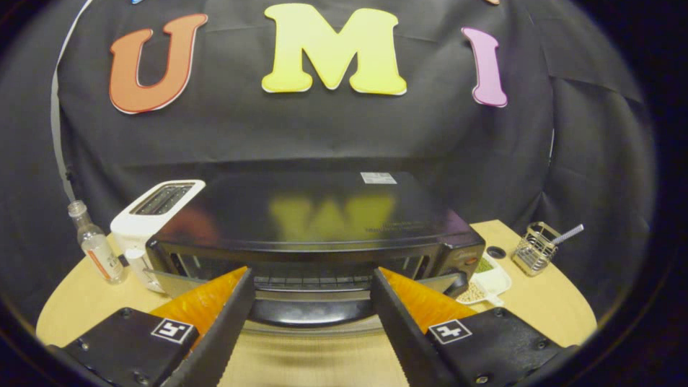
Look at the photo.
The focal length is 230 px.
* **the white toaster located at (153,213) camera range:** 254 mm
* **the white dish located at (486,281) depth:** 345 mm
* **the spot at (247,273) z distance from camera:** 134 mm
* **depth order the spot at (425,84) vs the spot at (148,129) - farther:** the spot at (425,84)
